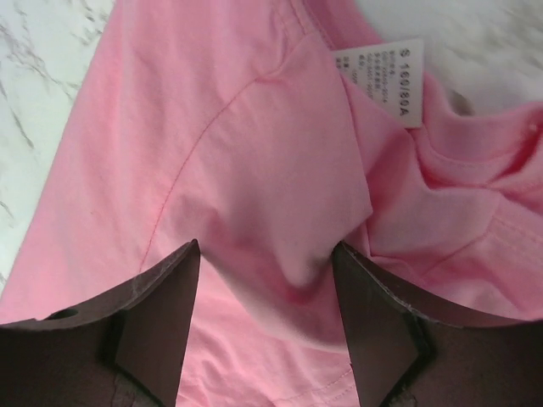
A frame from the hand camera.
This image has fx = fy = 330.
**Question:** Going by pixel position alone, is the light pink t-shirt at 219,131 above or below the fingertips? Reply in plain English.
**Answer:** In the 2D image, the light pink t-shirt at 219,131 is above the fingertips.

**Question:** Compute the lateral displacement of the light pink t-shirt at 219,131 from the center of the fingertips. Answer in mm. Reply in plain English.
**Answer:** Around 21 millimeters to the left.

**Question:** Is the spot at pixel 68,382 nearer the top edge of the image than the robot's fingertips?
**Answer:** No.

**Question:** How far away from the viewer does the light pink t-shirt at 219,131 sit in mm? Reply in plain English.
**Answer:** The depth is 152 millimeters.

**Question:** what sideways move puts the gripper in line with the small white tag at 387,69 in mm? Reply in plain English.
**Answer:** It comes to 46 millimeters to the right.

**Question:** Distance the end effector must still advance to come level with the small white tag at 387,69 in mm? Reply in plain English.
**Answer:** About 38 millimeters.

